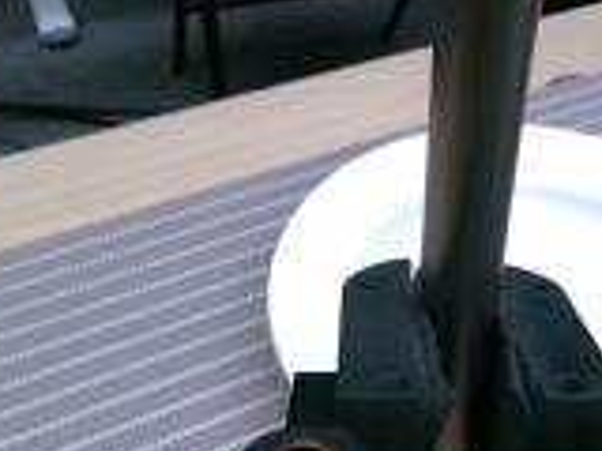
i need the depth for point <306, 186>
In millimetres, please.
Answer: 405 millimetres
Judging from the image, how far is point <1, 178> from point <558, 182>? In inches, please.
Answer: 10.4 inches
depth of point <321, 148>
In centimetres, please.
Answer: 42.8 centimetres
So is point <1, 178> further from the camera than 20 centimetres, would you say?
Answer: yep
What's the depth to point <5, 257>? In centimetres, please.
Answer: 37.2 centimetres
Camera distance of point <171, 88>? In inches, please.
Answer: 62.0 inches
